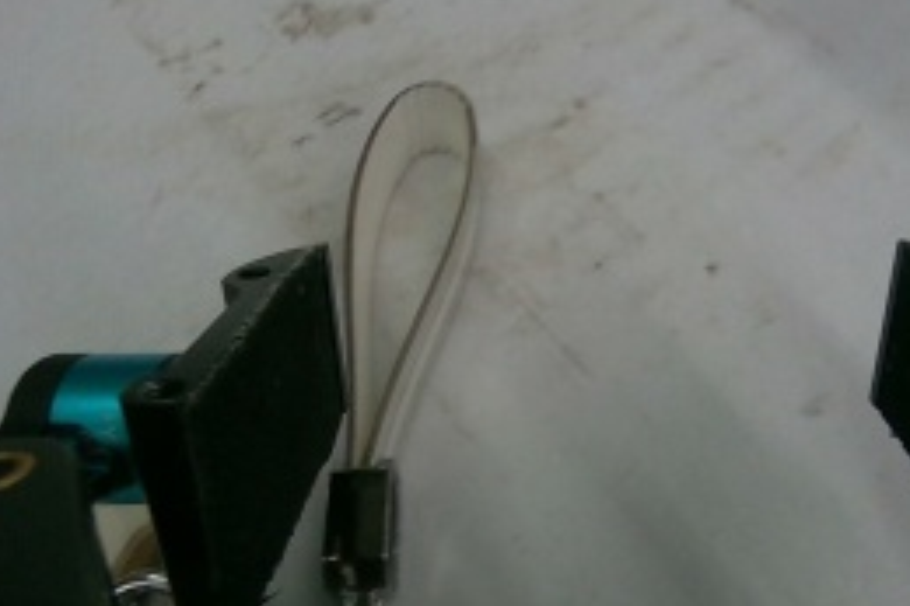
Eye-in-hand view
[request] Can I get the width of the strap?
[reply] 2.0 cm
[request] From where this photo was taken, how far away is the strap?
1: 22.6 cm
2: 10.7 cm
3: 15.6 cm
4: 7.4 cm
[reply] 3
